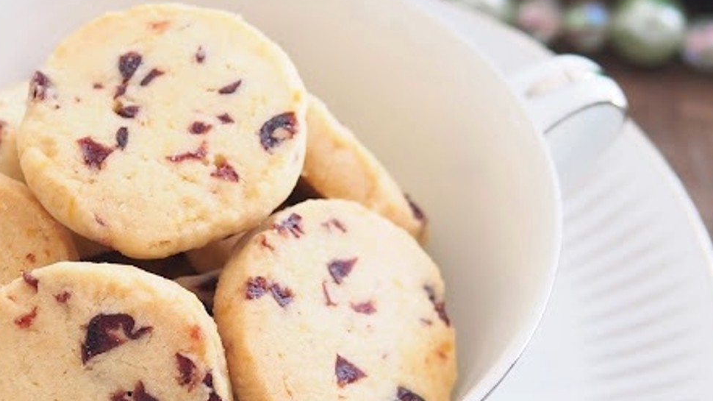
how far the iridescent pearl bead seen at (x=647, y=26) from the shortbread cookie seen at (x=83, y=394)
Reply in plain English.
18.1 cm

Looking at this photo, is the iridescent pearl bead seen at (x=647, y=26) or the bowl handle seen at (x=572, y=110) farther from where the picture was taken? Reply in plain English.
That would be the iridescent pearl bead.

What's the spatial distance between the bowl handle seen at (x=572, y=110) and the stack of cookies seen at (x=118, y=326)? Reply in plain English.
About 8.4 cm apart.

What's the z-distance of the stack of cookies seen at (x=118, y=326) from the camera? Reply in plain English.
Around 29.3 cm.

Compute the depth of the shortbread cookie seen at (x=83, y=394) in camera coordinates. Reply in plain English.
Estimated at 29.4 cm.

For this image, determine the depth of the spot at pixel (x=226, y=73). Reply in plain English.
Estimated at 32.0 cm.

Is the spot at pixel (x=315, y=271) more distant from the camera than 10 cm?
Yes

